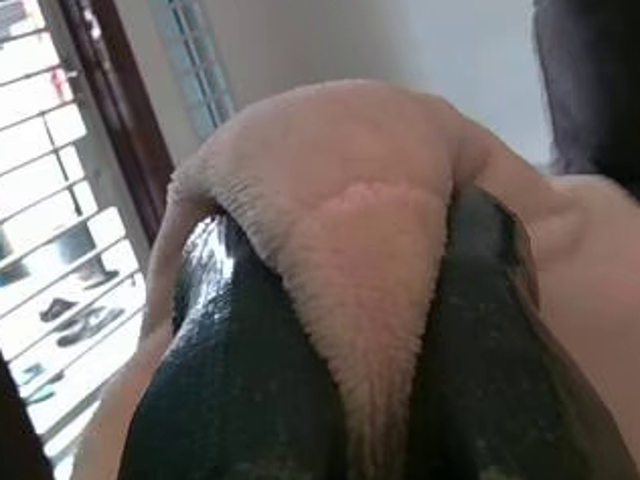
Question: Please tell me the depth of pixel [227, 146] as seen from the camera. Round it.
Answer: Approximately 0.08 m

Question: Which of pixel [110, 402] or pixel [193, 306] is the shorter distance from the camera?
Answer: Pixel [193, 306]

Question: Estimate the real-world distance between pixel [193, 306] and pixel [217, 233]. Round it.
Answer: Approximately 0.01 m

